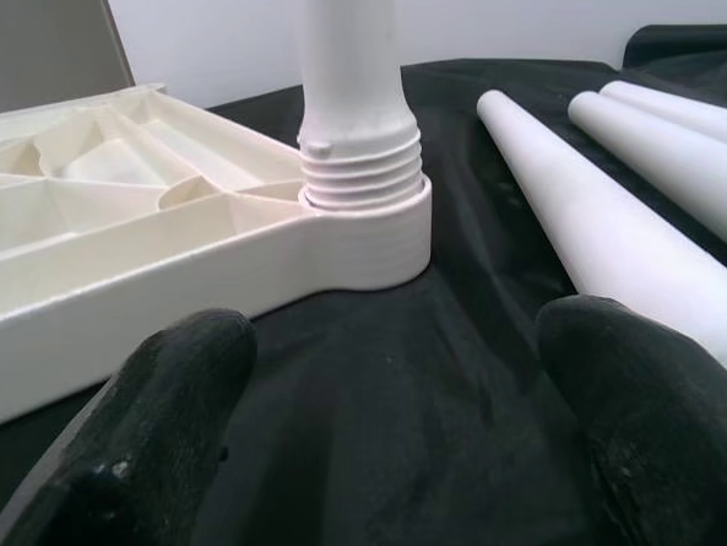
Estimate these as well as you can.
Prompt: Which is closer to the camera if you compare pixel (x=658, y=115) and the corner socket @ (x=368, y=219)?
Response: corner socket @ (x=368, y=219)

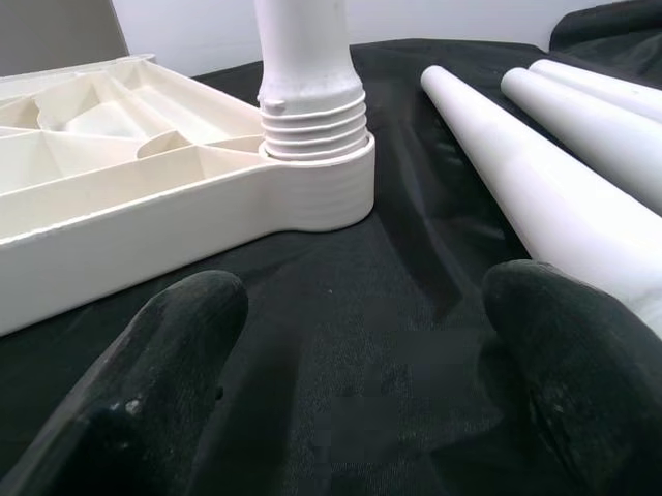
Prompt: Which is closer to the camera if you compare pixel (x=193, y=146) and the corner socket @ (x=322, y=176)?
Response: corner socket @ (x=322, y=176)

